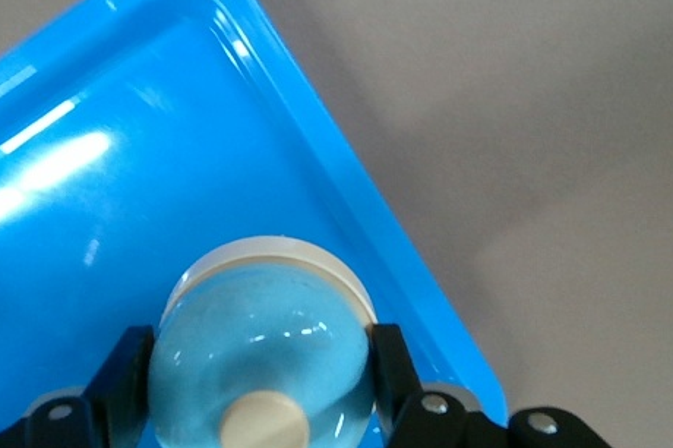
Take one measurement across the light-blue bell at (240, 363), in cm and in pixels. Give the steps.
Physical size ≈ 5.2 cm
Edges: (149, 363), (367, 363)
Size in pixels = 367 − 149 = 218 px
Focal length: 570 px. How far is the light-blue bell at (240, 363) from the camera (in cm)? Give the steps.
Distance from the camera = focal length × physical size / size in pixels = 570 × 5.2 / 218 = 13.6 cm
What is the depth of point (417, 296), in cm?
23.8
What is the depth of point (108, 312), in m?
0.275
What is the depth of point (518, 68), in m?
0.253
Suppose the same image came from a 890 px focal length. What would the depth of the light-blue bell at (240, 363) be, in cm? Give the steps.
Distance from the camera = focal length × physical size / size in pixels = 890 × 5.2 / 218 = 21.2 cm
